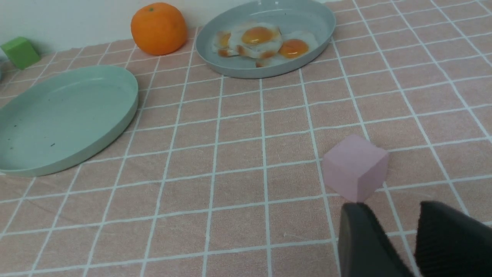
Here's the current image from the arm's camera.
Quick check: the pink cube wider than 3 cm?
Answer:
yes
